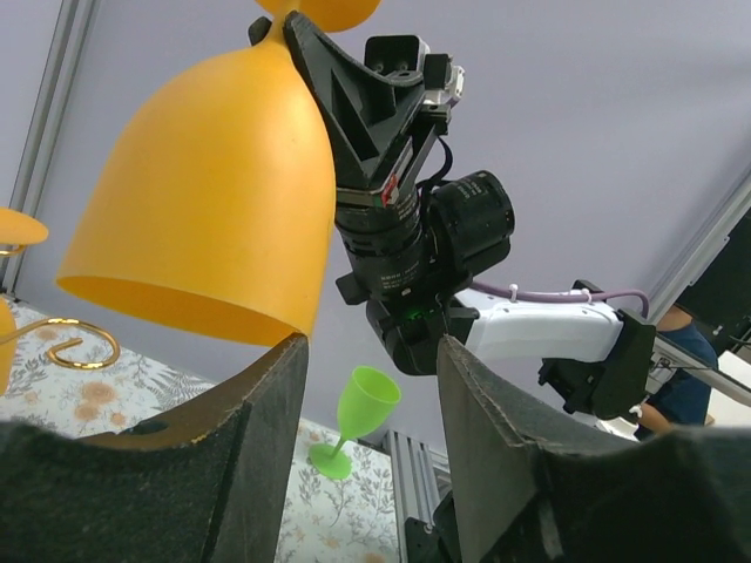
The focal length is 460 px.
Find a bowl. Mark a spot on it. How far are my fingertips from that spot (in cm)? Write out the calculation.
Where the fingertips would meet: pixel (366, 345), depth: about 14.9 cm
Bowl: pixel (212, 199), depth: about 12.5 cm
Ahead = object depth - fingertip depth = 12.5 - 14.9 = -2.4 cm
Right of the fingertips: about -4.2 cm
Down from the fingertips: about -4.3 cm
Distance = sqrt(ahead^2 + right^2 + down^2) = sqrt((-2.4)^2 + (-4.2)^2 + (-4.3)^2) = 6.5 cm
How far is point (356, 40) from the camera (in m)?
0.657
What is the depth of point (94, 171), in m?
0.716
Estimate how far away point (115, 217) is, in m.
0.123
